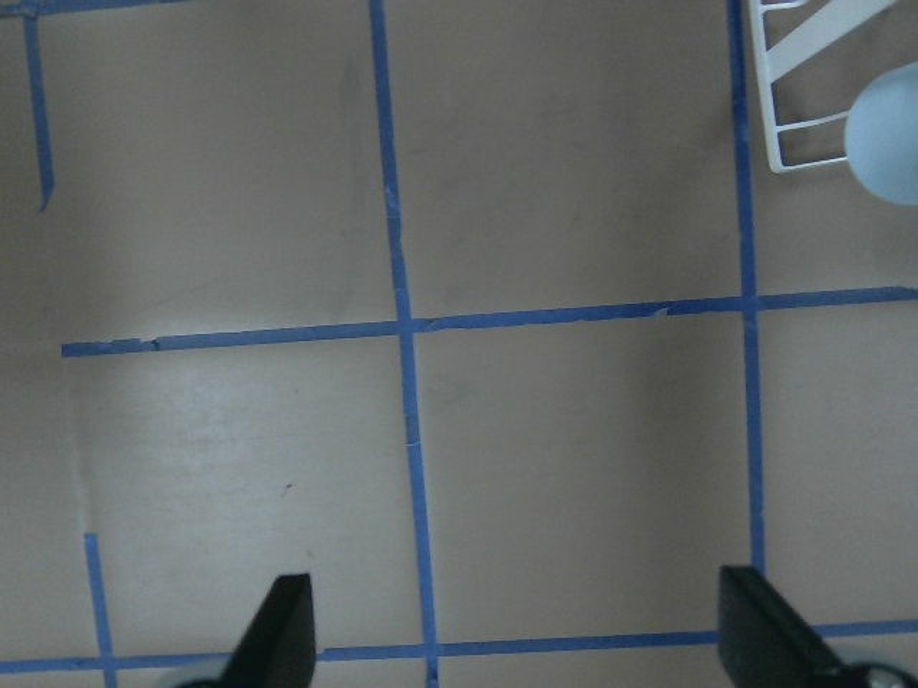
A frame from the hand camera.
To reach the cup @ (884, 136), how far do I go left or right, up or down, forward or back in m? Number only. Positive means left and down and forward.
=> [-0.22, -0.15, 0.23]
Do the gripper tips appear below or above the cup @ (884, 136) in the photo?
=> below
